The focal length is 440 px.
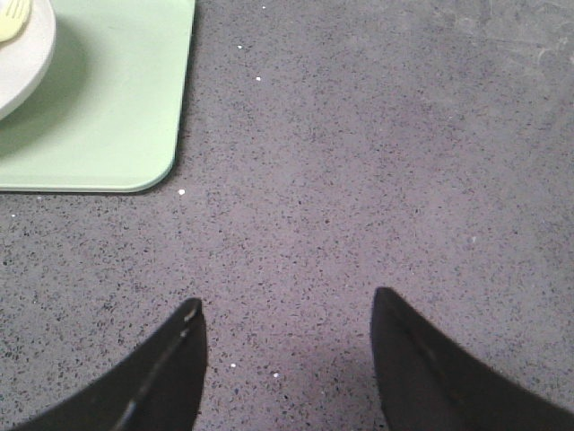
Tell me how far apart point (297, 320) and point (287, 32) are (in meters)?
0.304

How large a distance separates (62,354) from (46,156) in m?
0.162

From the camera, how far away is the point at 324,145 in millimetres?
385

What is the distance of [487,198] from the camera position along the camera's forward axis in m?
0.365

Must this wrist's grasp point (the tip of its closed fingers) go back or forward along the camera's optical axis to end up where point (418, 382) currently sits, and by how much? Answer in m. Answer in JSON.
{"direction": "back", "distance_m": 0.035}

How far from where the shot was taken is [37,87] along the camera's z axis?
1.308ft

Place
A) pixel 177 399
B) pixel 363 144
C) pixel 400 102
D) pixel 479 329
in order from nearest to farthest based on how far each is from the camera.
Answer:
pixel 177 399
pixel 479 329
pixel 363 144
pixel 400 102

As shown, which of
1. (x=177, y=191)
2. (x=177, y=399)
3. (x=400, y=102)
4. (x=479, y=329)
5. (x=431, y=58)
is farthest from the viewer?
(x=431, y=58)

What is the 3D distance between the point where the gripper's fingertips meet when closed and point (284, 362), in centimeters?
18.3

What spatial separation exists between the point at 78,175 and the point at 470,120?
13.53 inches

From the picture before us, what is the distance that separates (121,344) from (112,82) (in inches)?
9.49

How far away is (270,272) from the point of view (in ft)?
1.045

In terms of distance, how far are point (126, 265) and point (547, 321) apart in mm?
298

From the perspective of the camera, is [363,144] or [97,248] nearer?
[97,248]

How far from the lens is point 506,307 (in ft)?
1.035

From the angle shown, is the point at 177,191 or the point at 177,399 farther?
the point at 177,191

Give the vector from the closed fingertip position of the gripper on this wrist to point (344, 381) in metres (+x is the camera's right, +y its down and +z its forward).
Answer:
(0.035, 0.080, 0.166)

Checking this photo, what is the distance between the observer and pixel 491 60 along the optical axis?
457 mm

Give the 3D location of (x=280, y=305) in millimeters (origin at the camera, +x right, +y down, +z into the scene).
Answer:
(-3, 70, 306)

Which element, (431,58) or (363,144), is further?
(431,58)

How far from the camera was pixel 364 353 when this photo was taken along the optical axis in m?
0.292

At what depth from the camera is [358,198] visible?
35.7 centimetres

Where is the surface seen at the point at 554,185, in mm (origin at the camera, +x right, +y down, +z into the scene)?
(228, -17, 376)

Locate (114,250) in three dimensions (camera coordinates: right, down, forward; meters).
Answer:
(-0.123, 0.033, 0.321)

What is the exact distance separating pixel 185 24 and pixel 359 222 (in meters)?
0.277

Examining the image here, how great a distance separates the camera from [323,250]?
1.085 ft

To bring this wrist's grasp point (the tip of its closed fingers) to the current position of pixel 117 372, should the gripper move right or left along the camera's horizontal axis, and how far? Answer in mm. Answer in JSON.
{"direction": "left", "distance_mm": 33}
